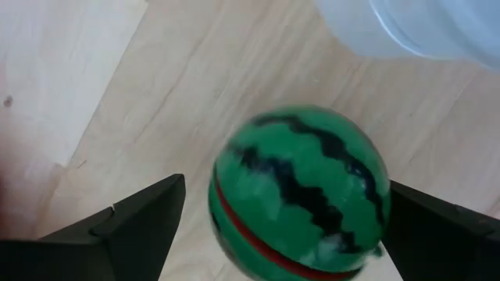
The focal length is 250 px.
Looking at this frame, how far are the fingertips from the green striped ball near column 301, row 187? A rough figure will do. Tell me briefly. Something like 4 cm.
